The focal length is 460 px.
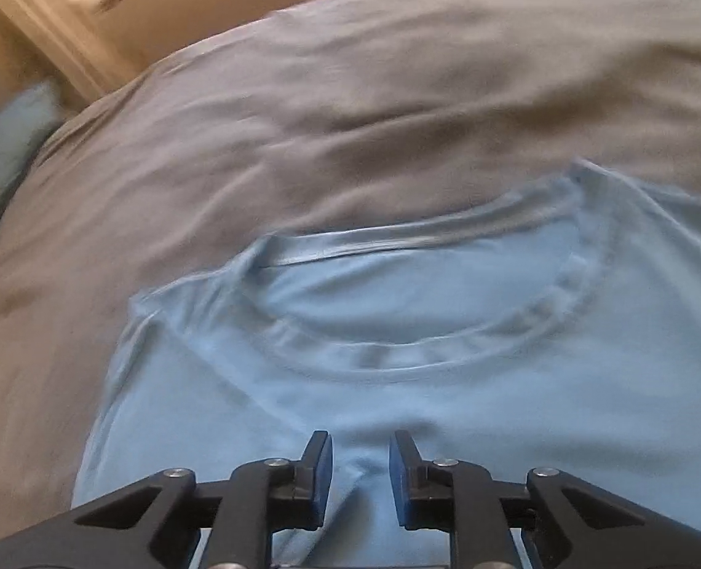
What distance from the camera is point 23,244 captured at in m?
0.519

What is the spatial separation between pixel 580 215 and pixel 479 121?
0.341 feet

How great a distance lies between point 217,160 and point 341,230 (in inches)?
6.94

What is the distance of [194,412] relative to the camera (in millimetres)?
234

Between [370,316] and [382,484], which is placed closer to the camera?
[382,484]

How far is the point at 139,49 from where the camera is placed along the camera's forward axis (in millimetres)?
1329

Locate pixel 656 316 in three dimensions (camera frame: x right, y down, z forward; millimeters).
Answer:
(135, 11, 171)

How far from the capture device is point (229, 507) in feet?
0.240

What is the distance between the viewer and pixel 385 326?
0.224 metres

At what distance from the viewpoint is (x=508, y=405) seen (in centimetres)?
17.7

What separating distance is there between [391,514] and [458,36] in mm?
395

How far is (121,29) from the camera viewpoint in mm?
1273

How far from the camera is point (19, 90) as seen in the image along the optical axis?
1126 millimetres

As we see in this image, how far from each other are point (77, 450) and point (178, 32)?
4.739ft

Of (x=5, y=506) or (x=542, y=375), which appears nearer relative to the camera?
(x=542, y=375)

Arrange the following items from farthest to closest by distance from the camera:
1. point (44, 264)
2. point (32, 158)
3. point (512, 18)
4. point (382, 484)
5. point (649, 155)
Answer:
point (32, 158), point (44, 264), point (512, 18), point (649, 155), point (382, 484)

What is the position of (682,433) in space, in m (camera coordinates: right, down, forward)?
(0.131, 0.055, 0.139)
